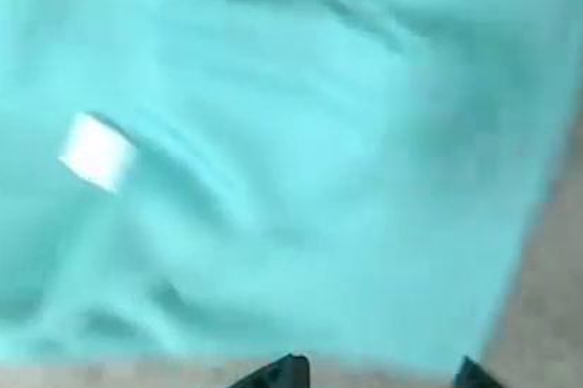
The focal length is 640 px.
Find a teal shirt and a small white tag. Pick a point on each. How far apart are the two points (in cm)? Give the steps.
Teal shirt: pixel (341, 103), depth ≈ 17.3 cm
Small white tag: pixel (97, 153), depth ≈ 18.7 cm
Gap in the image plane ≈ 7.2 cm
Depth gap = 18.7 - 17.3 = 1.4 cm
Total distance = √(gap in the image plane² + depth gap²) = √(7.2² + 1.4²) = 7.3 cm
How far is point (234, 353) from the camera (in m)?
0.212
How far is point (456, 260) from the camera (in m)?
0.193
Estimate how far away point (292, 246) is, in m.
0.193
